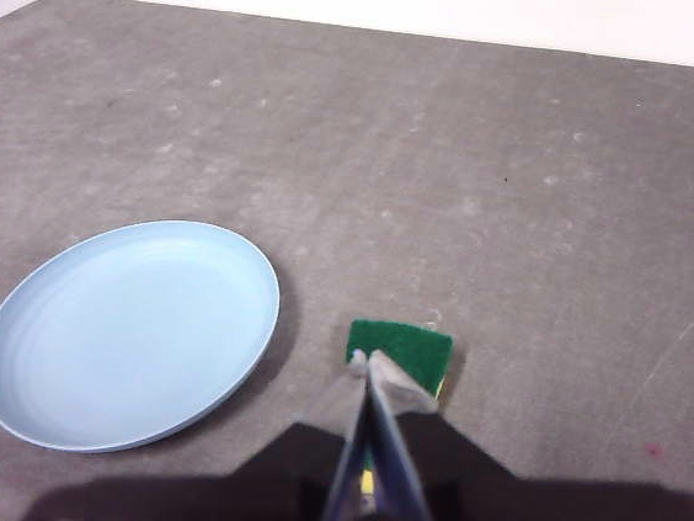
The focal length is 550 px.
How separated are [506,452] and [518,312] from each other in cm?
11.2

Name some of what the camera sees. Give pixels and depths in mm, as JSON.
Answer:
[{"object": "plate", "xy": [126, 334], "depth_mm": 408}, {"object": "cloth", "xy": [402, 351], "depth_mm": 344}]

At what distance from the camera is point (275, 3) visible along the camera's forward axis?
80.9 centimetres

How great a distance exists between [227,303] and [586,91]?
0.474 meters

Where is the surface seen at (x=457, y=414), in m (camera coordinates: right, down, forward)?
(0.070, 0.098, 0.352)

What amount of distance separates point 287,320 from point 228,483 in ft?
1.183

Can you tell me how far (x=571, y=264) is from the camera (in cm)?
43.8

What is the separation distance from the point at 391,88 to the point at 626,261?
0.347 meters

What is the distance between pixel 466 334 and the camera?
1.299 ft

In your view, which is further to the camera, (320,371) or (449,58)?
(449,58)

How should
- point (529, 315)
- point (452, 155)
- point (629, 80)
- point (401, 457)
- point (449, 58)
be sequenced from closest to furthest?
point (401, 457) < point (529, 315) < point (452, 155) < point (629, 80) < point (449, 58)

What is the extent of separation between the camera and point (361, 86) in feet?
2.178

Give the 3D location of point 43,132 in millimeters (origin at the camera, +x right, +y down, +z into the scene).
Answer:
(-330, -140, 622)

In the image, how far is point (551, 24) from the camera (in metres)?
0.688

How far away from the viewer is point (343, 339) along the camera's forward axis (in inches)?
15.75

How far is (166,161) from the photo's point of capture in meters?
0.572

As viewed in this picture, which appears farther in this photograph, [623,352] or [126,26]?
[126,26]

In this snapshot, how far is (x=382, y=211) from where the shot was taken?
49.9 centimetres
